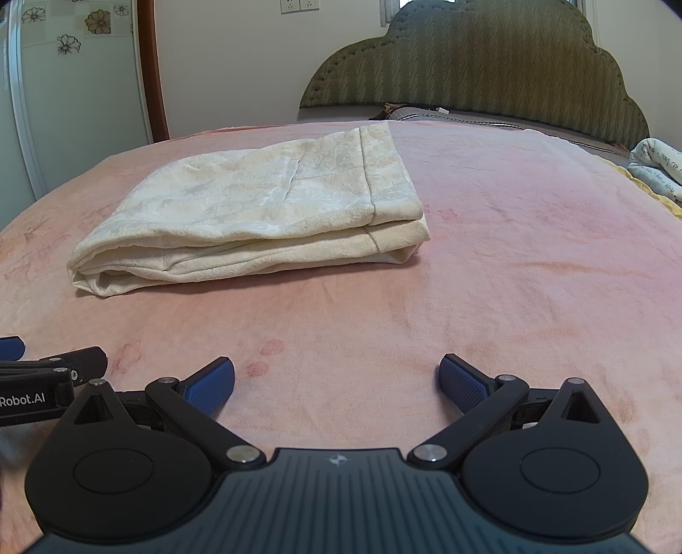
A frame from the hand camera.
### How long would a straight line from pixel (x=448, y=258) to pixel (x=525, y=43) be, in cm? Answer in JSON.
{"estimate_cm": 171.2}

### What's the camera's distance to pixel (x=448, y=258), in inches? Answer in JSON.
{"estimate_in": 9.7}

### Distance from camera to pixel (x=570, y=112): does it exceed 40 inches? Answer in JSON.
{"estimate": true}

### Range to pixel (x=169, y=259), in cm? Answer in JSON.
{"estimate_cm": 20.1}

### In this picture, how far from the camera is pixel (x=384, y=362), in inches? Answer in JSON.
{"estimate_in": 6.8}

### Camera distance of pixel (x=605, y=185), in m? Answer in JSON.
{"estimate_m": 0.428}

